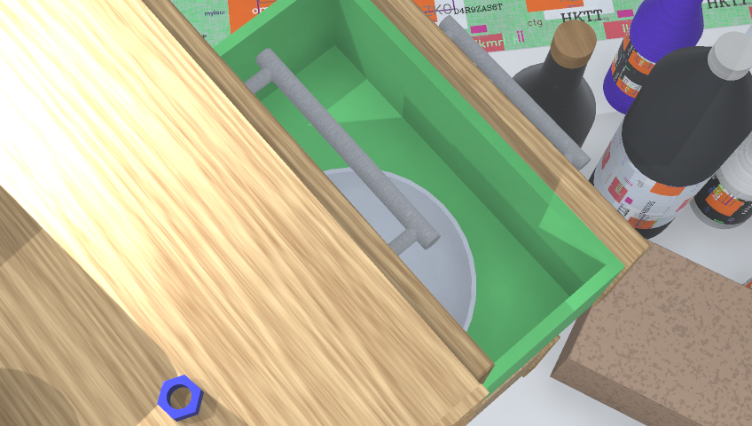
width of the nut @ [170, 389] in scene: 2.0 cm
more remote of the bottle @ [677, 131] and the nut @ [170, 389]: the bottle
